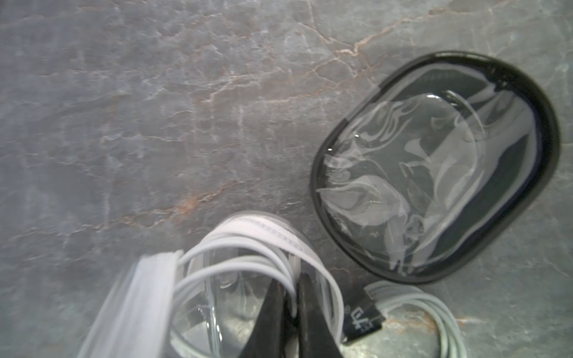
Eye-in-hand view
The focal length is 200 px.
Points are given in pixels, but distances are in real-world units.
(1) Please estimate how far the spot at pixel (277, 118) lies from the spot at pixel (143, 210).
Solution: roughly 11.4 cm
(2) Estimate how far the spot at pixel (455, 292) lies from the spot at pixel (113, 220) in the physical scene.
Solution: About 22.5 cm apart.
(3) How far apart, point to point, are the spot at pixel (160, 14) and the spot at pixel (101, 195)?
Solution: Somewhere around 14.0 cm.
